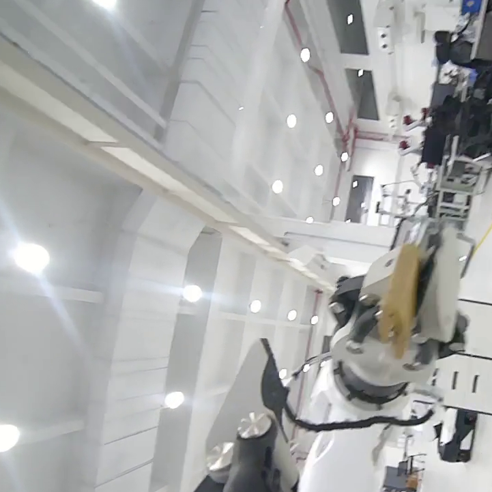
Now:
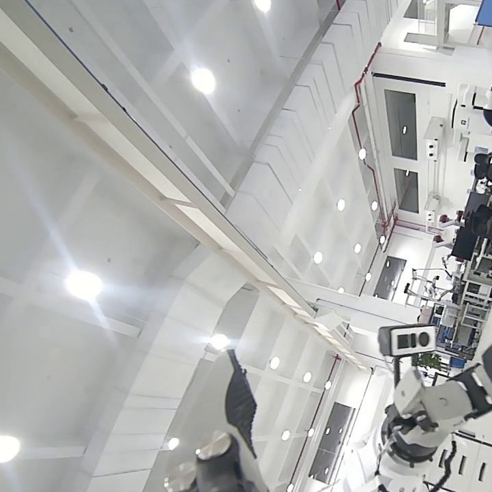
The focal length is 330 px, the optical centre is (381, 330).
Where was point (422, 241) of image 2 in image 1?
[387, 153]
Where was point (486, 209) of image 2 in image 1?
[453, 101]
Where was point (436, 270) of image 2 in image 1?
[406, 183]
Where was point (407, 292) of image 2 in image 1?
[379, 211]
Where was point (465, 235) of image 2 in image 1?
[433, 135]
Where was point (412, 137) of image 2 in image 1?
[360, 27]
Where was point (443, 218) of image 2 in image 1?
[406, 120]
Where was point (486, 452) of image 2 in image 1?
[478, 364]
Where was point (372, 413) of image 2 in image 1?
hidden
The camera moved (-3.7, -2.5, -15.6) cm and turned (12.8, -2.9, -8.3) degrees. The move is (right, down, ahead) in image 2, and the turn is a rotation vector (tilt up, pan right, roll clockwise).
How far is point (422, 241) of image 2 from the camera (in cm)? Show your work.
Same point in image 1: (387, 153)
Lens distortion: small
Corrected for the turn = (387, 153) rotated by (-12.8, 2.9, 8.3) degrees = (421, 242)
Disparity in x = 421 - 422 = -1 px, too small to triangulate
Depth ≈ 633.1 cm
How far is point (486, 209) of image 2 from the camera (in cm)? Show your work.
Same point in image 1: (453, 101)
Lens distortion: small
Corrected for the turn = (453, 101) rotated by (-12.8, 2.9, 8.3) degrees = (486, 207)
Disparity in y = 207 - 209 = -2 px, too small to triangulate
Depth ≈ 481.6 cm
